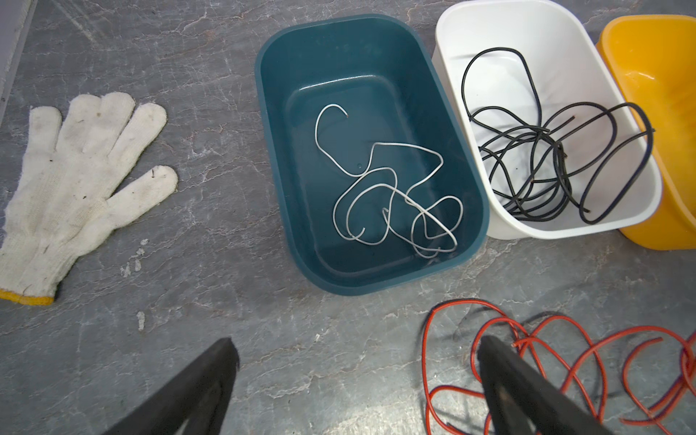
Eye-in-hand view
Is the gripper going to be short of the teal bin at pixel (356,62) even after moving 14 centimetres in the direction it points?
yes
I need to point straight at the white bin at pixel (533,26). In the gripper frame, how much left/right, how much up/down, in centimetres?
21.2 right, 14.3 up
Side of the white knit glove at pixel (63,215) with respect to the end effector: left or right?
left
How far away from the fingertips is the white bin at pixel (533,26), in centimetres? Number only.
37.8
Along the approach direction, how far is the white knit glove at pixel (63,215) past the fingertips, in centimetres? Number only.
15.2
